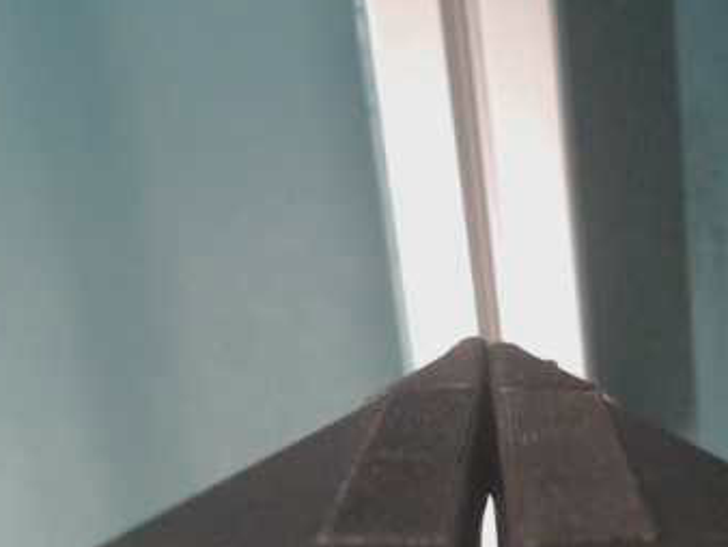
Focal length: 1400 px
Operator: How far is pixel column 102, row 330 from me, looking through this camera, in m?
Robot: 0.306m
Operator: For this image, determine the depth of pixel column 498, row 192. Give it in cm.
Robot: 22.7cm
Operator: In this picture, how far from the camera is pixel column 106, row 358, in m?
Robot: 0.308m
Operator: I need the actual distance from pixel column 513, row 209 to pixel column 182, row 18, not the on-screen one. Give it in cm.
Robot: 9.0cm
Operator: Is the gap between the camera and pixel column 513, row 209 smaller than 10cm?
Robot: No
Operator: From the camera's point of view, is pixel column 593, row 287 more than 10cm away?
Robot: Yes
